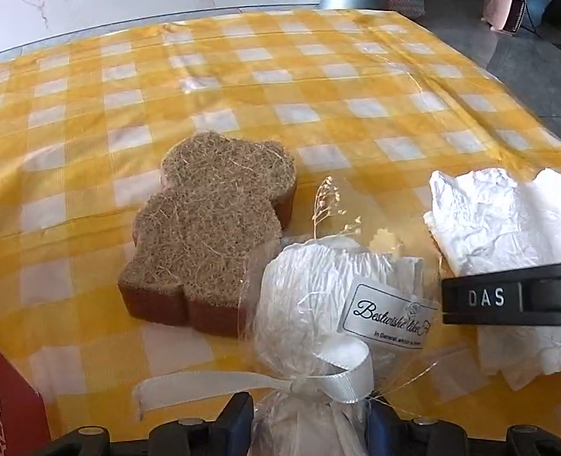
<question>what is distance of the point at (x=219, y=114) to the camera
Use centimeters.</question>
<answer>Roughly 32.1 centimeters</answer>
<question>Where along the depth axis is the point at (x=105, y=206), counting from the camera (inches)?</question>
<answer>Roughly 10.0 inches</answer>
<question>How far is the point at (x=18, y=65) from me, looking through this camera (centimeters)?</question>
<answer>Roughly 37.3 centimeters</answer>
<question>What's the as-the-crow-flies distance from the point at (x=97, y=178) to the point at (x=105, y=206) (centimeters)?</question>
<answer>Roughly 2.6 centimeters</answer>
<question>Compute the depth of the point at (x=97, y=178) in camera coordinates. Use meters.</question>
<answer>Roughly 0.268 meters</answer>
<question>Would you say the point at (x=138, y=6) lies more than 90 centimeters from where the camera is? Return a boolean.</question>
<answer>True</answer>
